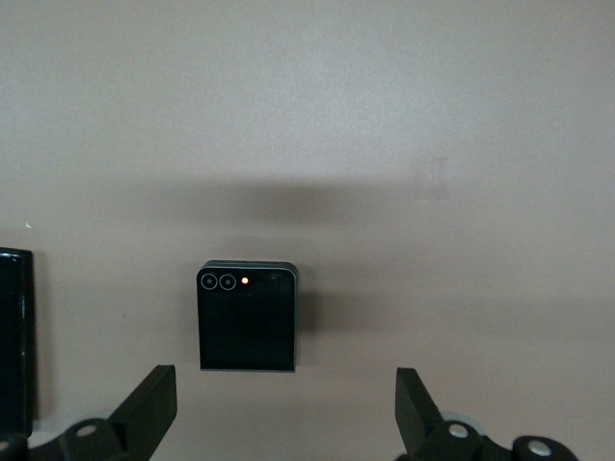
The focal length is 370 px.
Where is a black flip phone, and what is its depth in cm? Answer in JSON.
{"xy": [248, 317], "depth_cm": 27.0}
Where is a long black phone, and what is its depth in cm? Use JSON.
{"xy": [13, 337], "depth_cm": 27.9}
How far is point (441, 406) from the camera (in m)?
0.30
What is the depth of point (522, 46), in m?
0.24
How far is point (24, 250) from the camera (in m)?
0.28
